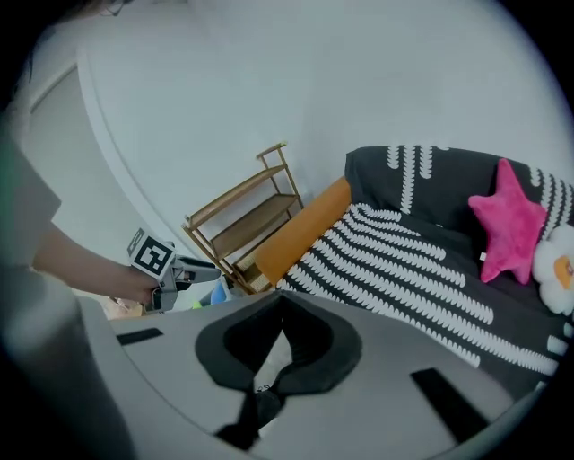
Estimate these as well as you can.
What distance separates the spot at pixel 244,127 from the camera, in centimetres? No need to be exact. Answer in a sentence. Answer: The distance between the lens and the spot at pixel 244,127 is 92 cm.
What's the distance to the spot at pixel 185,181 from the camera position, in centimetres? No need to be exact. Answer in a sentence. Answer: The distance from the camera to the spot at pixel 185,181 is 80 cm.
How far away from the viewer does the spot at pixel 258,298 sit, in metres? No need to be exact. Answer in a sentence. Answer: The distance from the camera to the spot at pixel 258,298 is 0.09 m.
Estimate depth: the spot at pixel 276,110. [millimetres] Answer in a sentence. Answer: Seen from the camera, the spot at pixel 276,110 lies at a depth of 698 mm.
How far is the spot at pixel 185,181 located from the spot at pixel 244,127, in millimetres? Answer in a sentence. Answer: A straight line from the spot at pixel 185,181 to the spot at pixel 244,127 would be 624 mm long.
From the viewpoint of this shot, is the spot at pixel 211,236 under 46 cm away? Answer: No.
